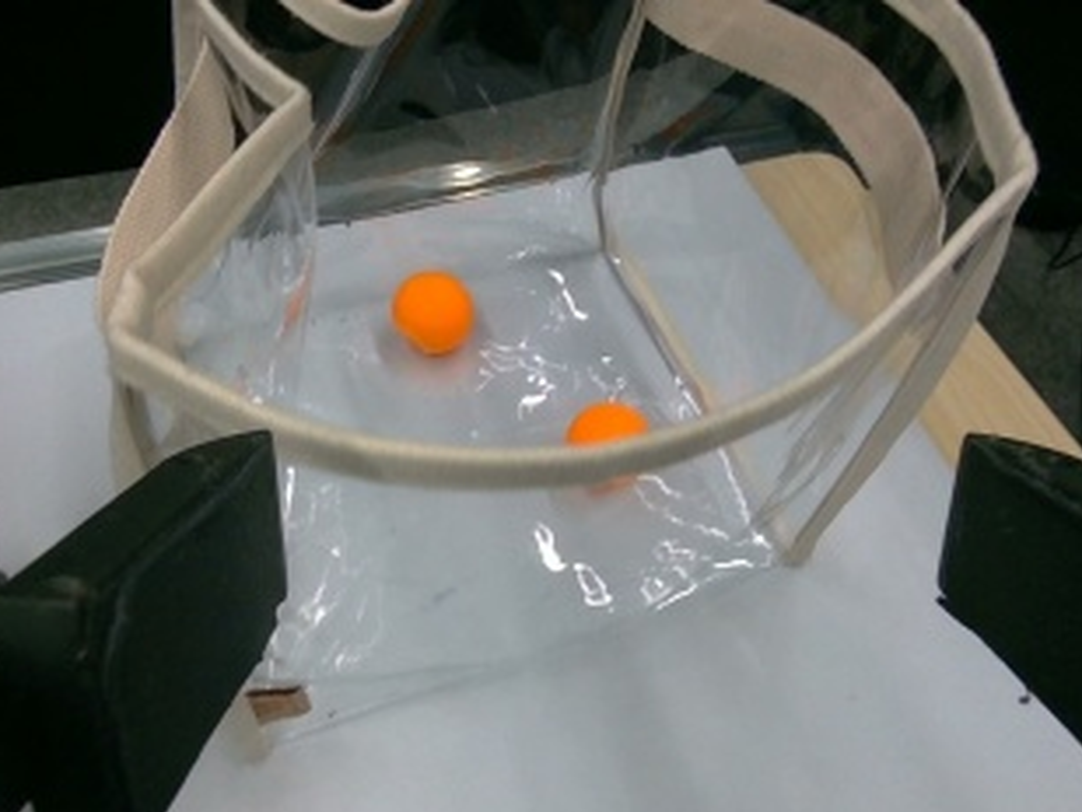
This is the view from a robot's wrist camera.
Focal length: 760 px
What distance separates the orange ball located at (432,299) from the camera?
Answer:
0.379 m.
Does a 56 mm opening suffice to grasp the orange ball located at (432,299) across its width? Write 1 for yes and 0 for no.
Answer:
1
